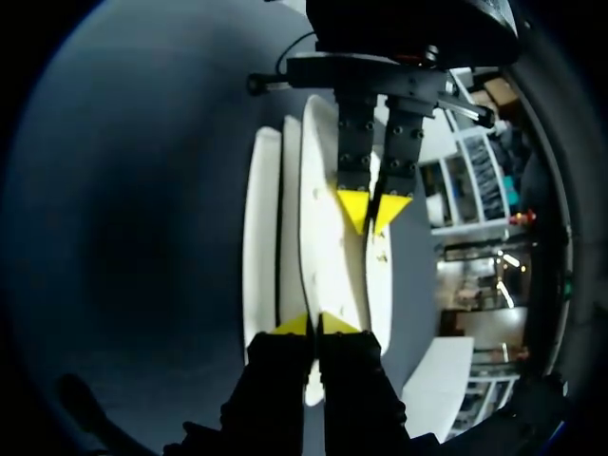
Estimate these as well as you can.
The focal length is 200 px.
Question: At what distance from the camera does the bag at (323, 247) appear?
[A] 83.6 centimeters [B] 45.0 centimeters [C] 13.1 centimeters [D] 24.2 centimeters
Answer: [C]

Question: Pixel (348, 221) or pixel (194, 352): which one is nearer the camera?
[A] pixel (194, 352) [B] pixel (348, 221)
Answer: [A]

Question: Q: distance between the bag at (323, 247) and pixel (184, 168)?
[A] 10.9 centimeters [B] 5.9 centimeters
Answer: [A]

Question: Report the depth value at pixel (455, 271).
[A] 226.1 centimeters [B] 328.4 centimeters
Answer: [B]

